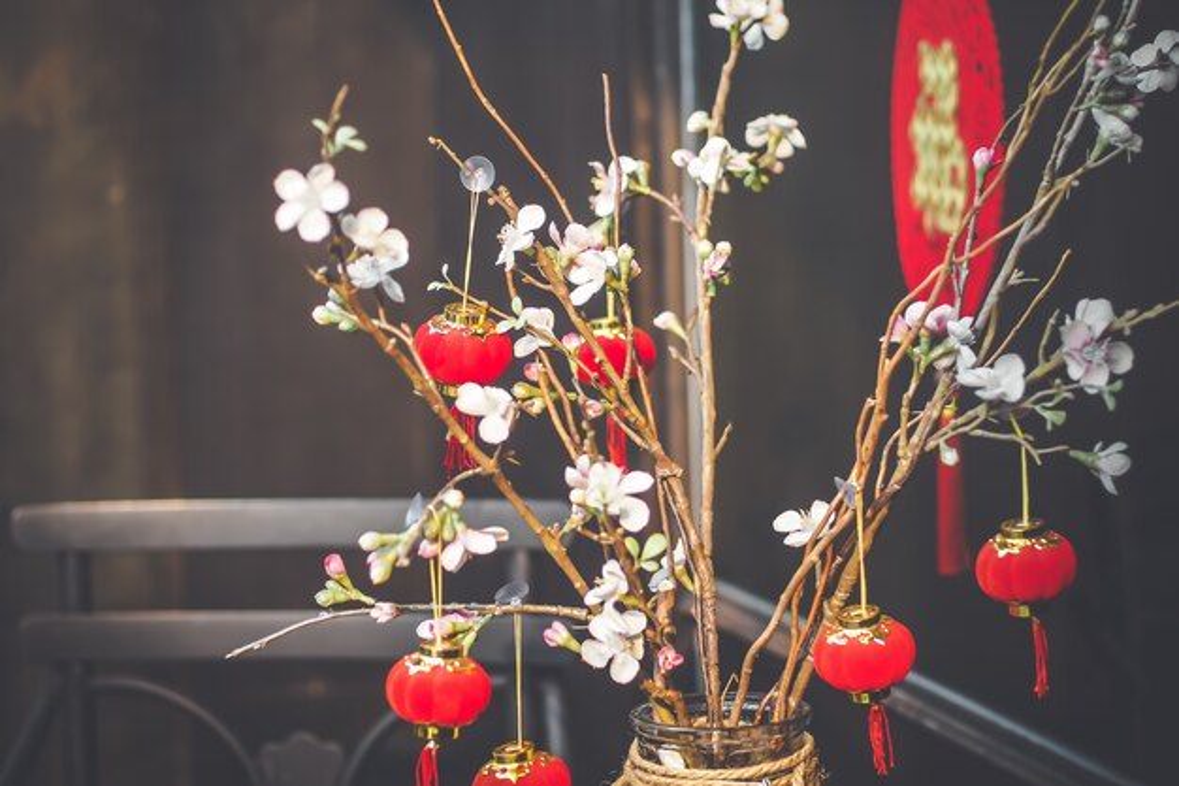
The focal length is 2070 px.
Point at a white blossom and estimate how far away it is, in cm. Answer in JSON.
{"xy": [1093, 345], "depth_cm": 76.6}
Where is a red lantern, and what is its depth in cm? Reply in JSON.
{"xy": [1027, 575], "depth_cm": 81.4}
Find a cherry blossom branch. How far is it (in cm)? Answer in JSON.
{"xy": [415, 609], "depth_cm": 81.2}
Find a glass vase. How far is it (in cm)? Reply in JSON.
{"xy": [718, 737], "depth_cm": 82.8}
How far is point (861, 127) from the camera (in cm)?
130.9
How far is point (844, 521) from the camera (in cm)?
82.7
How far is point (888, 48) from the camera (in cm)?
125.8
